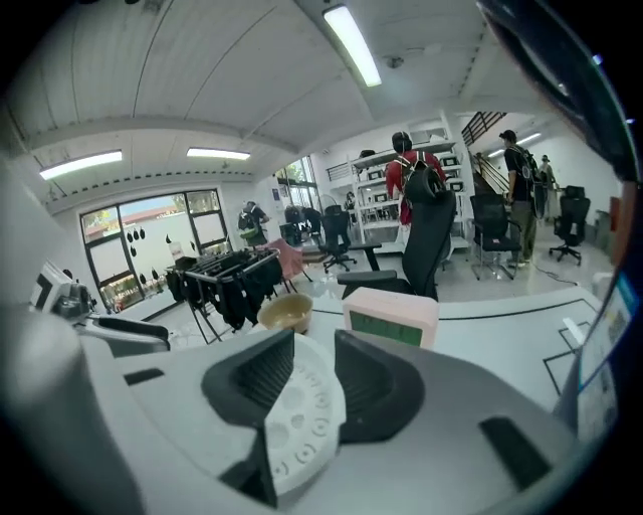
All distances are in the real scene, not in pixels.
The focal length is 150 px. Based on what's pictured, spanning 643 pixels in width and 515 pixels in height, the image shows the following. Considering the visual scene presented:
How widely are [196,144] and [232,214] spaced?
217.5 cm

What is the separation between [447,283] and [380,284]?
167.3cm

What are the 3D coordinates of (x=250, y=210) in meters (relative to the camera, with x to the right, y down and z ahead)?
(-1.057, -0.796, 2.448)

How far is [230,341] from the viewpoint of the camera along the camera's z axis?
73mm

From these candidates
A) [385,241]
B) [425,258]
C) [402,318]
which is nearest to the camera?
[402,318]

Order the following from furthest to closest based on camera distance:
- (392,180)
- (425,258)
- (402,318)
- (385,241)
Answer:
(385,241)
(392,180)
(425,258)
(402,318)

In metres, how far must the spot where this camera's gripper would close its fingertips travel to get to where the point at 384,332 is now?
0.145

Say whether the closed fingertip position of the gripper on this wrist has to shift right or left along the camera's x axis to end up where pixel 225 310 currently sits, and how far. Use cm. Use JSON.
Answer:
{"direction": "left", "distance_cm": 38.7}

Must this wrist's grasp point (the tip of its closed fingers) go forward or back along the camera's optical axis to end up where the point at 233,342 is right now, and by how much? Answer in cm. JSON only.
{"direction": "back", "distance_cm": 3.5}

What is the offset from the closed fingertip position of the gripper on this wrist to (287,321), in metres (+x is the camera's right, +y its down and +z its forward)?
(-0.045, 0.085, 0.203)

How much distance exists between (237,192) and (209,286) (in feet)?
13.411

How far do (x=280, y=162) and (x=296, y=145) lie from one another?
2.206 ft

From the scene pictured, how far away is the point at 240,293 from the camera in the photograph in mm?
632

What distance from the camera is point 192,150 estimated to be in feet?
5.296

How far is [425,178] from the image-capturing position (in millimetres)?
527

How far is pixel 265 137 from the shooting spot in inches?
98.13

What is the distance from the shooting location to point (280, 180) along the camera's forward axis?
5.083m

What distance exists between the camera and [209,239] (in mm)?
3552

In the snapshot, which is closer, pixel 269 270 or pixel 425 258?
pixel 425 258

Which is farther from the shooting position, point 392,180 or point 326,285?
point 326,285

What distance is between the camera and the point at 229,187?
374.5 cm

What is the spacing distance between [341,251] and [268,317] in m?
2.369

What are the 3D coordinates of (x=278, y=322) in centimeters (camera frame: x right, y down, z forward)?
(-7.1, 13.9, 30.4)

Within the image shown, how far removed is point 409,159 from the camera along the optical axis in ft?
3.622

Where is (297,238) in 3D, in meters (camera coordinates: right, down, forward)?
(-0.490, -0.617, 5.121)

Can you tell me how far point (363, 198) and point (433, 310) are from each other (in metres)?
3.079

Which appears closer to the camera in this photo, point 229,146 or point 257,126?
point 257,126
